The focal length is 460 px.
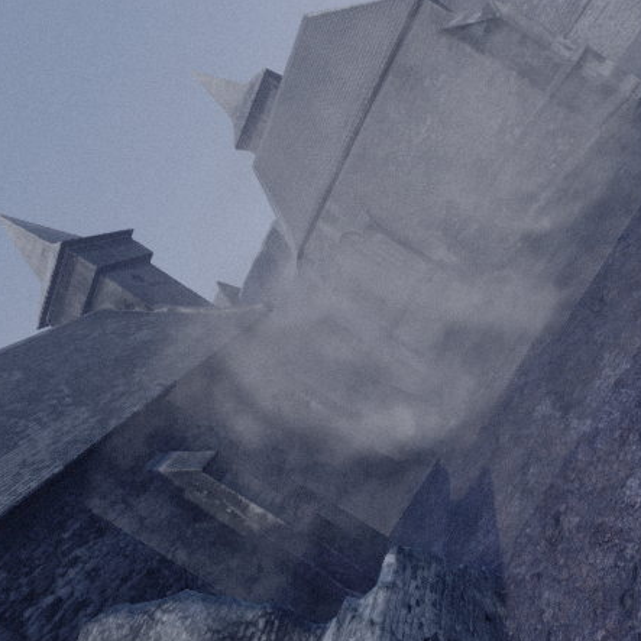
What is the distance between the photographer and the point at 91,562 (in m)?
7.98

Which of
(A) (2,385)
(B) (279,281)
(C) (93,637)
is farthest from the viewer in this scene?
(B) (279,281)

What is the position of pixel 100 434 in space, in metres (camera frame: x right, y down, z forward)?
(-4.70, 2.47, 9.83)

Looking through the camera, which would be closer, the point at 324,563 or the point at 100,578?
the point at 100,578

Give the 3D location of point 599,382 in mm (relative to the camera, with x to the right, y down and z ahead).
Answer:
(4331, 982, 7031)

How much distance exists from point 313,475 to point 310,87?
15691mm

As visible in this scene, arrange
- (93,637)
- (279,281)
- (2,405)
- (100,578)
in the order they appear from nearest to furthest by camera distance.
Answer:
(93,637)
(100,578)
(2,405)
(279,281)

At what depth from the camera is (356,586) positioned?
9.31 m

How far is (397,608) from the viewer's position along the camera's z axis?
5014 millimetres

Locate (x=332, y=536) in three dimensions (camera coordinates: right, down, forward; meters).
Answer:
(0.25, 4.57, 9.43)

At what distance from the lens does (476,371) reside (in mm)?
13468

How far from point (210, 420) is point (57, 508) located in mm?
4328

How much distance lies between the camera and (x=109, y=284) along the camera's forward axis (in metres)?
19.6

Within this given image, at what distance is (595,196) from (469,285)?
18.2ft

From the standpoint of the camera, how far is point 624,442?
5659mm

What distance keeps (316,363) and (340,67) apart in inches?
446

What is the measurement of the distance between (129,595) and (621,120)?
1766 centimetres

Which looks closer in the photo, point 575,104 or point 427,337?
point 575,104

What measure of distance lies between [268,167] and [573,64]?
1310 centimetres

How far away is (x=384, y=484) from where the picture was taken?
44.0ft

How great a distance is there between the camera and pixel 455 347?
59.4 ft

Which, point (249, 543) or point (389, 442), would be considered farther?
point (389, 442)

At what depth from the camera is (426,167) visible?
57.7 feet
